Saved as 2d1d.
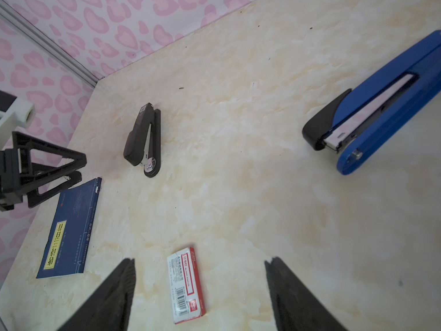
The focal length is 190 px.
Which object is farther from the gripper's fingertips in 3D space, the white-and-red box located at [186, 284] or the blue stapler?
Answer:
the blue stapler
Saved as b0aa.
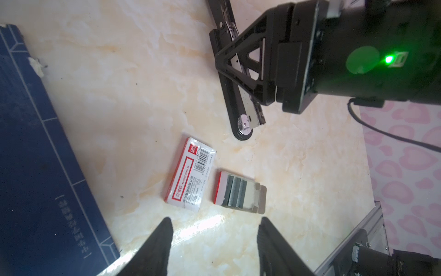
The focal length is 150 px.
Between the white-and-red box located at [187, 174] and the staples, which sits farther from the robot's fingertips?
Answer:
the staples
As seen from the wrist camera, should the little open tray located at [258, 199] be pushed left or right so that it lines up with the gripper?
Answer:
left
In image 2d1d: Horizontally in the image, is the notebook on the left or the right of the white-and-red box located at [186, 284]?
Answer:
left
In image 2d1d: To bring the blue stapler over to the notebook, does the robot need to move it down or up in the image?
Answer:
down
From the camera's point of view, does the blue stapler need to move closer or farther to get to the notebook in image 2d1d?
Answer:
farther
